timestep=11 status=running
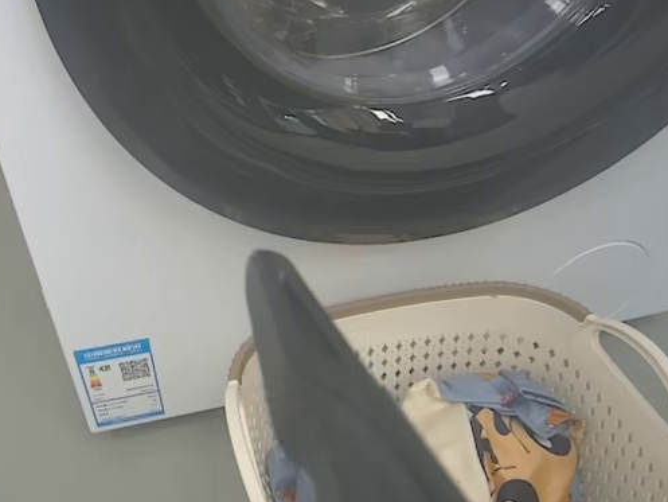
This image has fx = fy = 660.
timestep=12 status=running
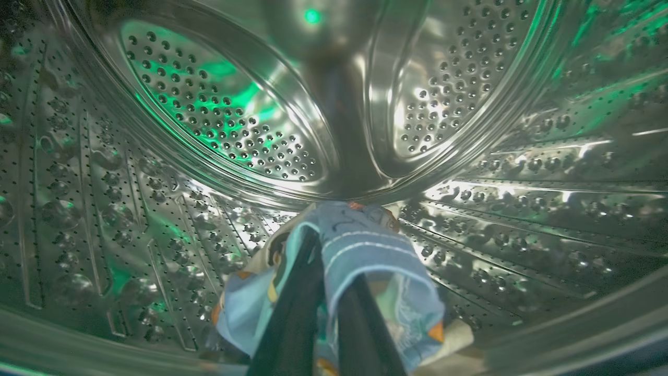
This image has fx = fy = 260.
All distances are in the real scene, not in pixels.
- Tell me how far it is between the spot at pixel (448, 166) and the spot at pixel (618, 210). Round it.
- 6 in
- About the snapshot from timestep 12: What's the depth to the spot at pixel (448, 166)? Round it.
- 13 in
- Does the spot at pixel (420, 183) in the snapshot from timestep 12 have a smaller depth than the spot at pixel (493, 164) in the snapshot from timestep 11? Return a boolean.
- true
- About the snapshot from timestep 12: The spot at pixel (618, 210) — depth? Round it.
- 7 in
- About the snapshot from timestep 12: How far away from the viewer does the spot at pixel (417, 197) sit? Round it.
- 13 in
